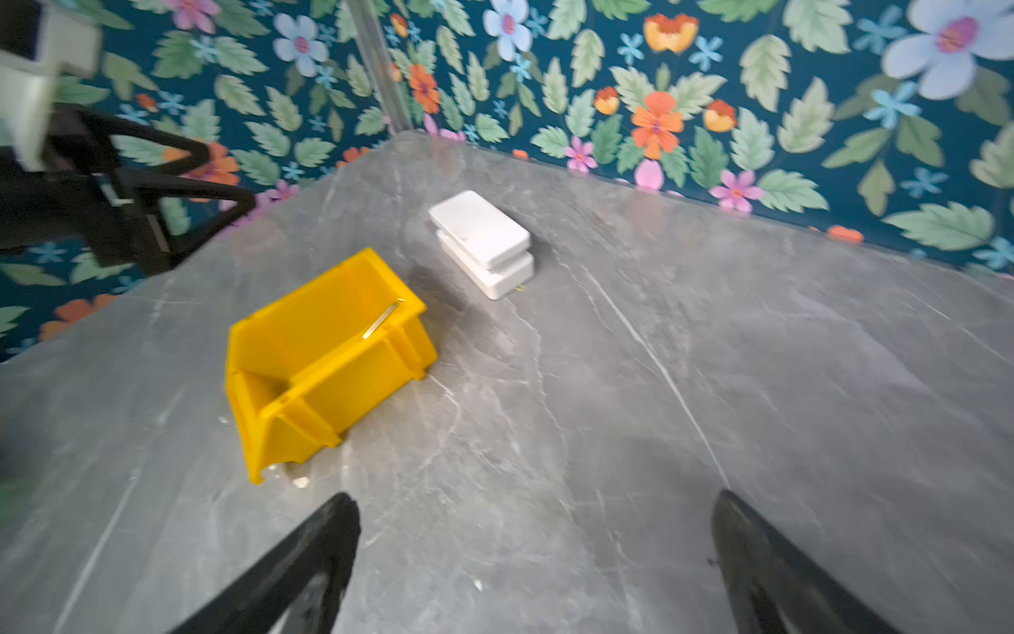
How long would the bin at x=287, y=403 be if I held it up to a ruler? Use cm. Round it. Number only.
19
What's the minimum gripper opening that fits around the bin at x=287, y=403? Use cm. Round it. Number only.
13
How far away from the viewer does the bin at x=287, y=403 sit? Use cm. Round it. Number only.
27
